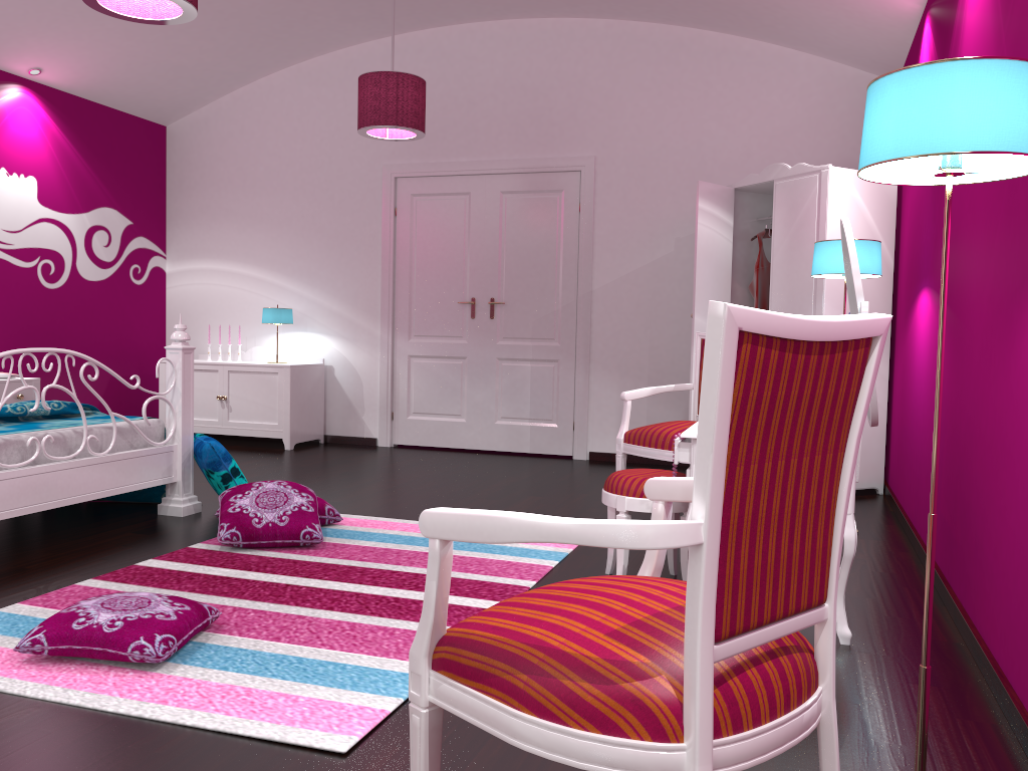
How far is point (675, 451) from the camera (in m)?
2.737
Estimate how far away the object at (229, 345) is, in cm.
684.1
